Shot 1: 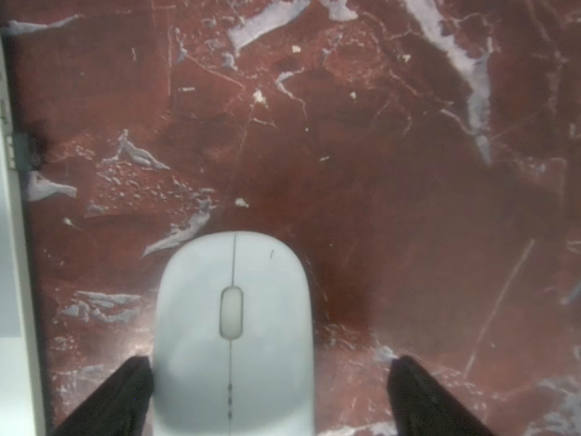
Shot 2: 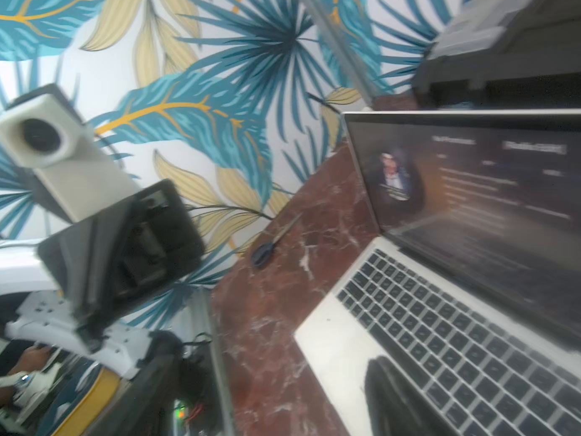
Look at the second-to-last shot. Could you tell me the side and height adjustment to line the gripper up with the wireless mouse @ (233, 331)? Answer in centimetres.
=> left: 1.2 cm, up: 1.2 cm
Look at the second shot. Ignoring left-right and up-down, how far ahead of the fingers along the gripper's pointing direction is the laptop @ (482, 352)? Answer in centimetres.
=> about 13.7 cm
